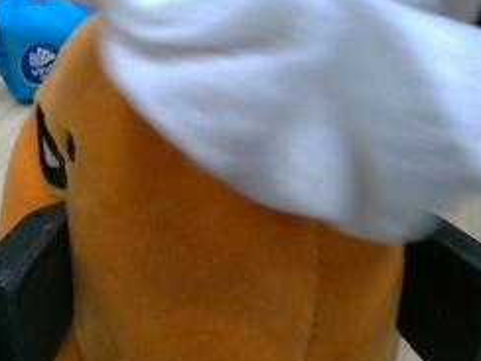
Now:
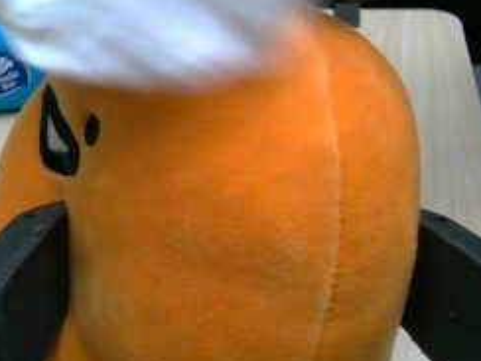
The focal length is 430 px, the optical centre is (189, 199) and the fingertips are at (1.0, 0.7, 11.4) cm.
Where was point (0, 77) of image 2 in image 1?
[41, 68]
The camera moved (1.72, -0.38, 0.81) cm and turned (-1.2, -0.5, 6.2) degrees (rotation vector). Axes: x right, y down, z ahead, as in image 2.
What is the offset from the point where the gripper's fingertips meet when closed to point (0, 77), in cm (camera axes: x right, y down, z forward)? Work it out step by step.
Match in image 1: (41, 68)
Lens distortion: small
With the camera's turn undone = (41, 68) rotated by (1.2, 0.5, -6.2) degrees = (30, 75)
Shift in x = 30 - 0 = 30 px
Pixels from centre = 30 - 189 = -159 px
Depth = (focal length * move right - pixels from centre * move ahead) / shift = (430 * 1.72 - (-159) * 0.81) / 30 = (739.6 - (-128.79)) / 30 = 868.39 / 30 = 28.9 cm
Right of the camera = (x - centre x) * depth / focal length = (0 - 189) * 28.9 / 430 = -12.7 cm
Down from the camera = (y - centre y) * depth / focal length = (77 - 199) * 28.9 / 430 = -8.2 cm
From the fingertips = (right, down, depth) - fingertips = (-12.7, -8.2, 28.9) - (1.0, 0.7, 11.4) = (-13.7, -8.9, 17.5) cm
If I closed now, would that point be between the fingertips? no
